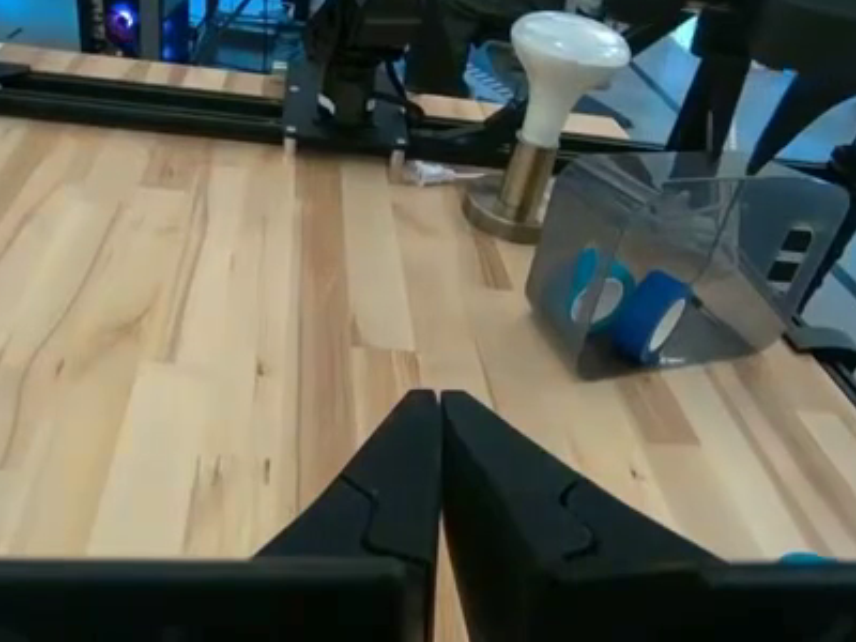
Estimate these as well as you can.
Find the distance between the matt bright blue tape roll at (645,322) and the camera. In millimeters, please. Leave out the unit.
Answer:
469
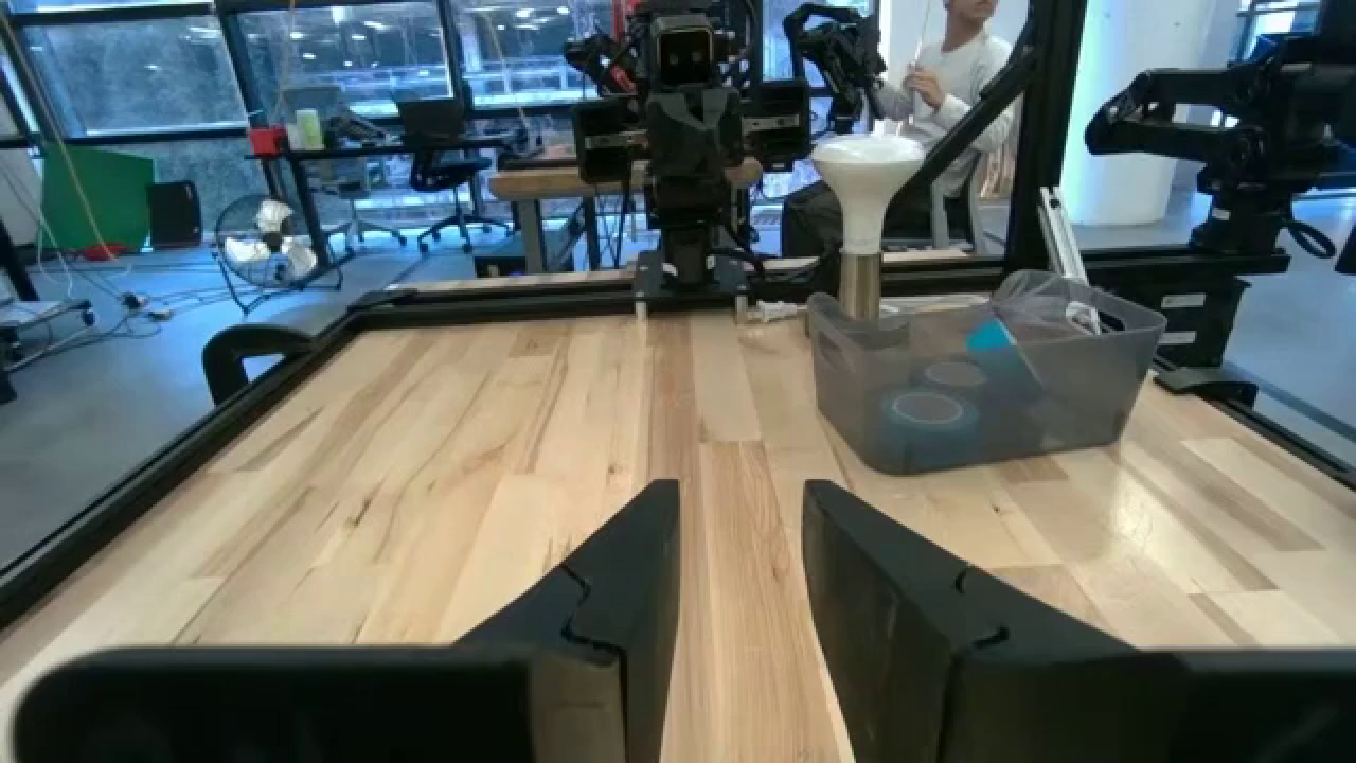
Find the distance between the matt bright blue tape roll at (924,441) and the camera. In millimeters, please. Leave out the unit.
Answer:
416
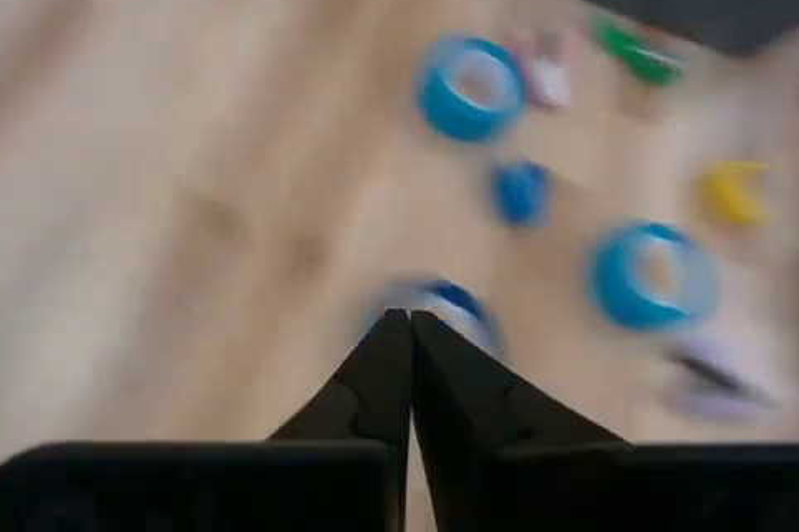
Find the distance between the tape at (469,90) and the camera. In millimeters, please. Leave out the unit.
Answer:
327
